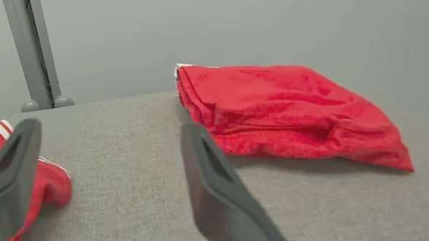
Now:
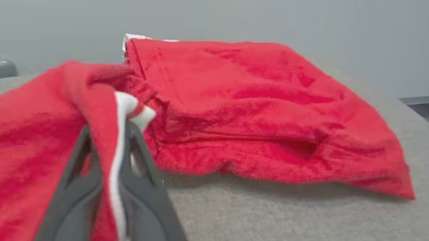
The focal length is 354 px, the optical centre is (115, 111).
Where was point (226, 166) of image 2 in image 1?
[262, 148]
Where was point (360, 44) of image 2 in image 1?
[388, 73]
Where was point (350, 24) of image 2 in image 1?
[376, 55]
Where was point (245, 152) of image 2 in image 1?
[275, 138]
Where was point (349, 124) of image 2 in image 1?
[357, 118]
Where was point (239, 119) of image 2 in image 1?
[269, 115]
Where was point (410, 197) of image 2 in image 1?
[409, 170]
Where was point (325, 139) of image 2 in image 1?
[335, 125]
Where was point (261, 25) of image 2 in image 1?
[291, 59]
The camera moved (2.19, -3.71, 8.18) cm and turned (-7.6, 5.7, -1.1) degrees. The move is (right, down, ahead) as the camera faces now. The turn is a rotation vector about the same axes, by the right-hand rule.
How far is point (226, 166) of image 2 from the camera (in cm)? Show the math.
In image 1: (262, 148)
Lens distortion: small
Corrected for the turn = (262, 148) rotated by (7.6, -5.7, 1.1) degrees = (221, 103)
Shift in y = 103 - 166 = -63 px
Pixels from centre = 103 - 111 = -8 px
Depth = (focal length * move down - pixels from centre * move ahead) / shift = (354 * (-3.71) - (-8) * 8.18) / (-63) = (-1313.34 - (-65.44)) / (-63) = -1247.9 / (-63) = 19.8 cm
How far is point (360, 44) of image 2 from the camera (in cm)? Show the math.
In image 1: (388, 73)
Lens distortion: too large to triangulate
Estimated depth ≈ 66.5 cm
